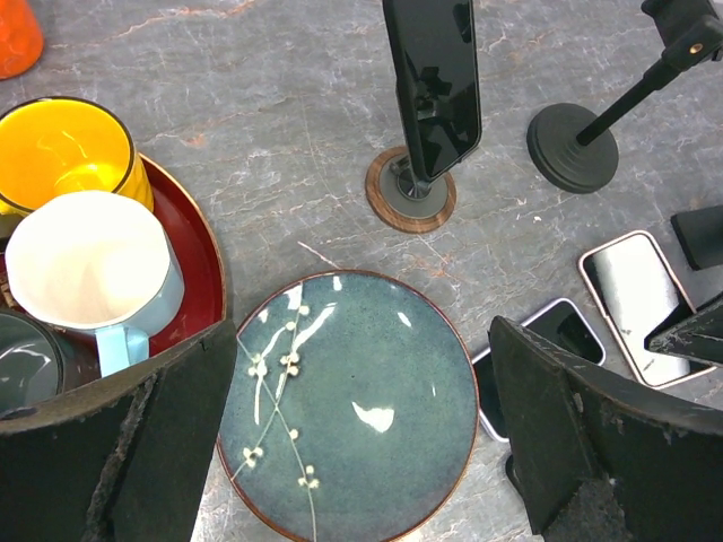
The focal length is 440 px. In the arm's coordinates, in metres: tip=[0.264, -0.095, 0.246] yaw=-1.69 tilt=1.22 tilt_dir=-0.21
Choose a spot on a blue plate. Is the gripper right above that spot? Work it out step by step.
Blue plate: pixel (363, 451)
Where the gripper would land: (300, 385)
Error right in the picture ~ 0.052 m
Error up in the picture ~ -0.050 m
Picture right, in the arm's axes = (cos(yaw), sin(yaw)) = (cos(-1.69), sin(-1.69)) = (-0.119, -0.993)
Picture up, in the arm's axes = (-sin(yaw), cos(yaw)) = (0.993, -0.119)
Move = error right * picture right + error up * picture up = 0.052 * (-0.119, -0.993) + (-0.050) * (0.993, -0.119) = (-0.056, -0.046) m
New position = tip + move = (0.264, -0.095) + (-0.056, -0.046) = (0.208, -0.141) m
Distance to move = sqrt((-0.056)**2 + (-0.046)**2) = 0.072 m
Lined up (within 0.02 m)? 0.072 >= 0.02, so no
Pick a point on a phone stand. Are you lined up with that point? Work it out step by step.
Phone stand: pixel (412, 206)
Where the gripper would land: (300, 385)
Error right in the picture ~ 0.100 m
Error up in the picture ~ 0.169 m
Picture right, in the arm's axes = (cos(yaw), sin(yaw)) = (cos(-1.69), sin(-1.69)) = (-0.119, -0.993)
Picture up, in the arm's axes = (-sin(yaw), cos(yaw)) = (0.993, -0.119)
Move = error right * picture right + error up * picture up = 0.100 * (-0.119, -0.993) + 0.169 * (0.993, -0.119) = (0.156, -0.119) m
New position = tip + move = (0.264, -0.095) + (0.156, -0.119) = (0.420, -0.214) m
Distance to move = sqrt(0.156**2 + (-0.119)**2) = 0.196 m
Lined up (within 0.02 m)? 0.196 >= 0.02, so no
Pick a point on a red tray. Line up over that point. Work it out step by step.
Red tray: pixel (189, 232)
Where the gripper would land: (300, 385)
Error right in the picture ~ -0.099 m
Error up in the picture ~ 0.124 m
Picture right, in the arm's axes = (cos(yaw), sin(yaw)) = (cos(-1.69), sin(-1.69)) = (-0.119, -0.993)
Picture up, in the arm's axes = (-sin(yaw), cos(yaw)) = (0.993, -0.119)
Move = error right * picture right + error up * picture up = -0.099 * (-0.119, -0.993) + 0.124 * (0.993, -0.119) = (0.135, 0.084) m
New position = tip + move = (0.264, -0.095) + (0.135, 0.084) = (0.399, -0.011) m
Distance to move = sqrt(0.135**2 + 0.084**2) = 0.159 m
Lined up already (within 0.02 m)? 0.159 >= 0.02, so no
